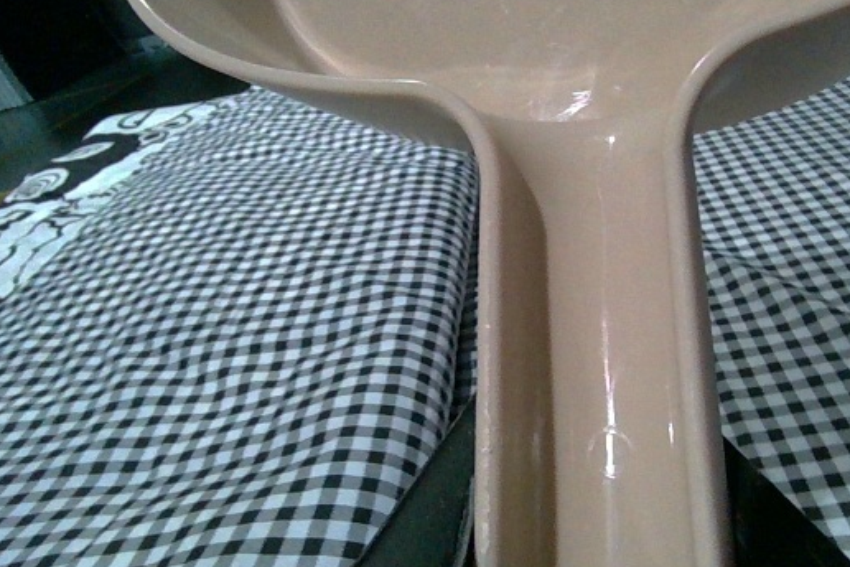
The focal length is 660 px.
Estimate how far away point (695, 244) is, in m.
0.085
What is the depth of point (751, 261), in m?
0.599
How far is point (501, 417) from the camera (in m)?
0.080
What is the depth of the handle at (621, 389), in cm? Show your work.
Actual span ~ 2.8 cm
Endpoints: (480, 391), (712, 389)
Span in the image = sqrt((712 - 480)**2 + (391 - 389)**2) = 232 px
Distance = focal length * actual span / span in the image = 660 * 2.8 / 232 = 8.0 cm
